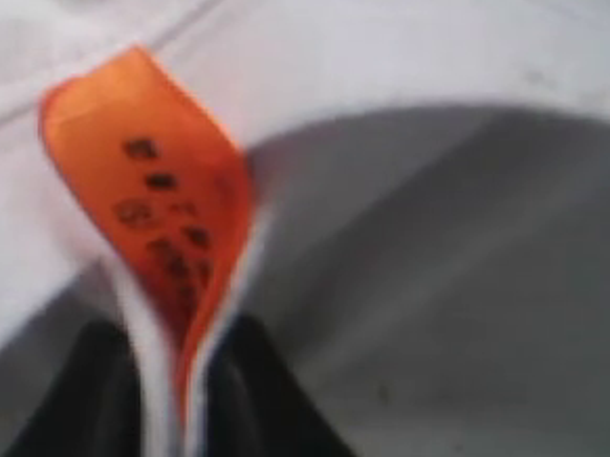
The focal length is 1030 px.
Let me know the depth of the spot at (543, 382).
About 12.3 centimeters
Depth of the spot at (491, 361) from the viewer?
About 12.1 centimeters
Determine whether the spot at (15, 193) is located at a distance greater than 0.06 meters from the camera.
Yep
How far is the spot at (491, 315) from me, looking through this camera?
About 11.9 centimeters
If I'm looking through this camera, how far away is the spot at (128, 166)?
About 10.1 centimeters
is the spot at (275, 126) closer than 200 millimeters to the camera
Yep
